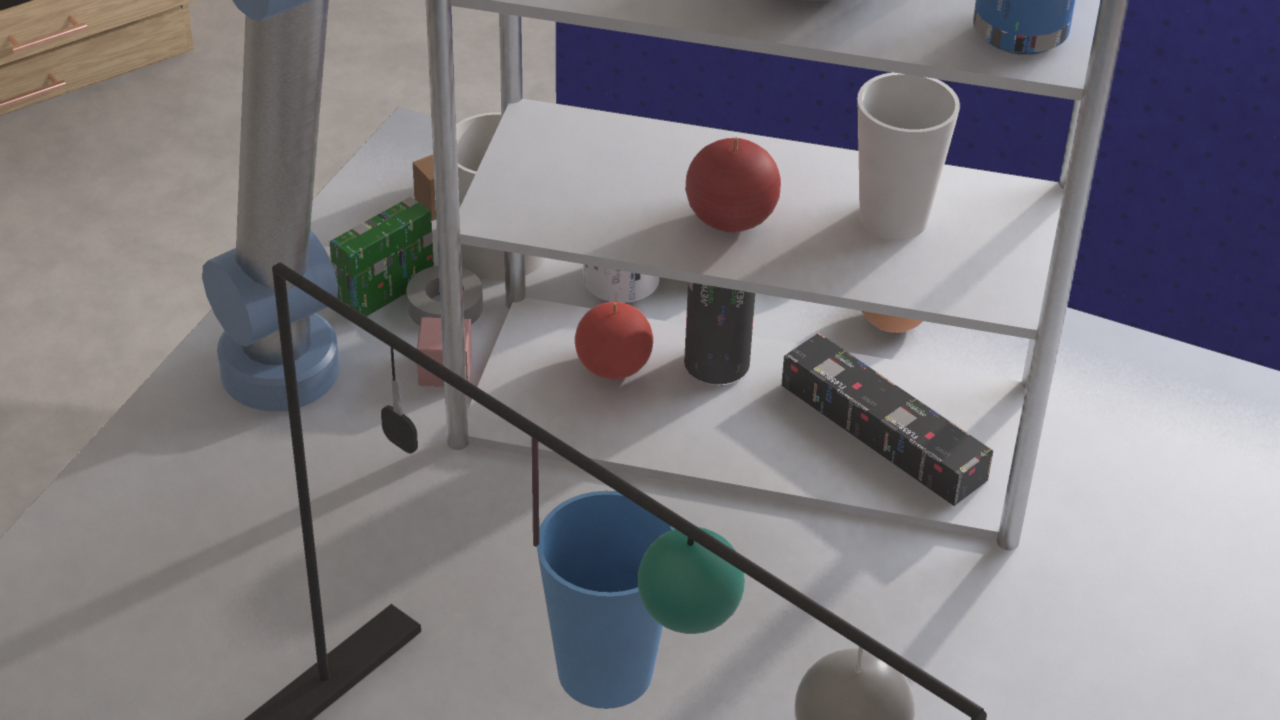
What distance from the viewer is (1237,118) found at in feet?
6.93

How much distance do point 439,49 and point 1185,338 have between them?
1.08 m

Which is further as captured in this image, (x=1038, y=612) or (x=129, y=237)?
(x=129, y=237)

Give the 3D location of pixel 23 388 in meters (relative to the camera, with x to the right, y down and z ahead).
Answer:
(-0.800, 0.037, 2.907)

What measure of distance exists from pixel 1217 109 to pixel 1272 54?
82 mm

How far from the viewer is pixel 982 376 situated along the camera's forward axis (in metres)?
1.80

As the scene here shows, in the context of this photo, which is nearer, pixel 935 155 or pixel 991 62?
pixel 991 62

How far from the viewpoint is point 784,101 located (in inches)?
91.76

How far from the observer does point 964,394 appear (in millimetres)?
1789

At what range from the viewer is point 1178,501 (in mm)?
1719

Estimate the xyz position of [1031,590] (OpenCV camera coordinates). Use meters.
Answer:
(0.288, 0.170, 1.648)

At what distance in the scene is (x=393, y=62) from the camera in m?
3.46

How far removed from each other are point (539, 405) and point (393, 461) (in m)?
0.12

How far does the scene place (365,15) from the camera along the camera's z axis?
3557 mm

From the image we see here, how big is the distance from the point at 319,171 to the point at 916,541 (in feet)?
5.79

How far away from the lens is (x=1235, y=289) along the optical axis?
2.24 m

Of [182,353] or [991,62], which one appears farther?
[182,353]
